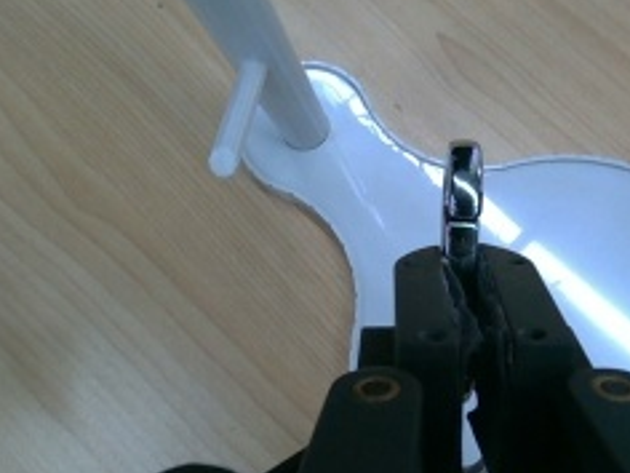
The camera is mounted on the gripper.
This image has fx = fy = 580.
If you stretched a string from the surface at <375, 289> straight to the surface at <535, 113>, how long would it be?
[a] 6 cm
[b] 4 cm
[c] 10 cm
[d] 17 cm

[c]

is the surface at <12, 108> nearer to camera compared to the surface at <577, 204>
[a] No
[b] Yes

[a]

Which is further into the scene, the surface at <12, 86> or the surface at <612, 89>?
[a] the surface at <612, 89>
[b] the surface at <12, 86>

[b]

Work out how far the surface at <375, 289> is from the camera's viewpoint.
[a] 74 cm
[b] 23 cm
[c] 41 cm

[b]

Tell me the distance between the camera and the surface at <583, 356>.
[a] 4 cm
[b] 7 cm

[b]

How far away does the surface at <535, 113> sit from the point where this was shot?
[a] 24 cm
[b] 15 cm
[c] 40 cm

[a]

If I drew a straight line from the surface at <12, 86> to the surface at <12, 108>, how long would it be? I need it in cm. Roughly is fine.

1 cm

